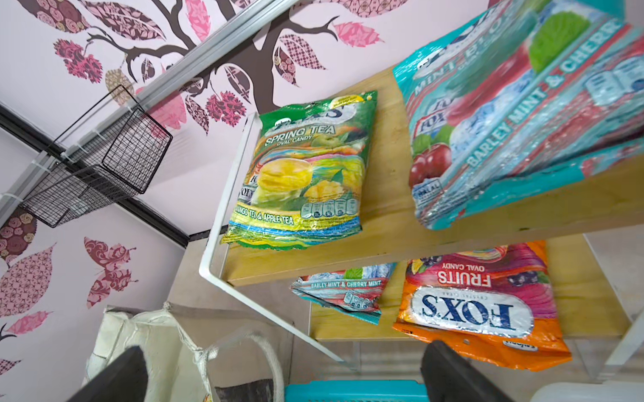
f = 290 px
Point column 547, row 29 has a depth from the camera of 14 cm.
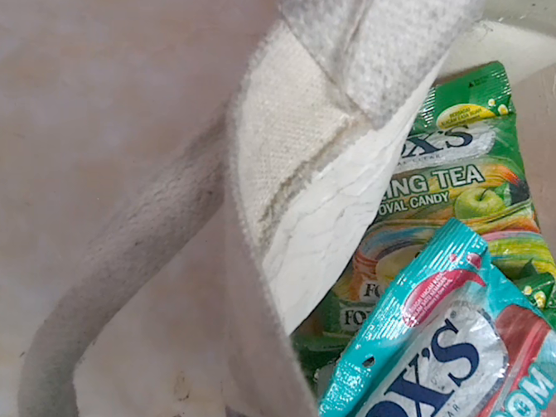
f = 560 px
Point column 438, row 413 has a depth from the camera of 21 cm.
